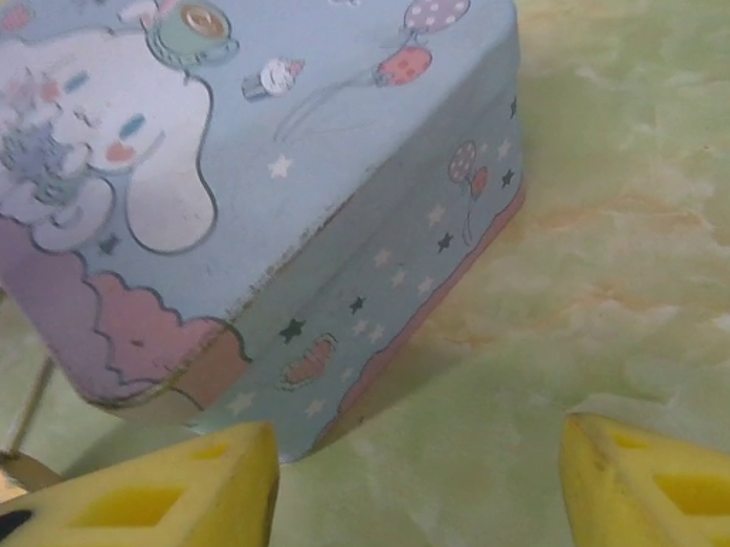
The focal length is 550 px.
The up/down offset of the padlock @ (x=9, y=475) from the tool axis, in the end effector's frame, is 6.0 cm down.
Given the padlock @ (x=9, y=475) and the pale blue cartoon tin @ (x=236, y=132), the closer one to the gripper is the pale blue cartoon tin.
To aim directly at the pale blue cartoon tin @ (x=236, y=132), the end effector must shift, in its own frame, up.
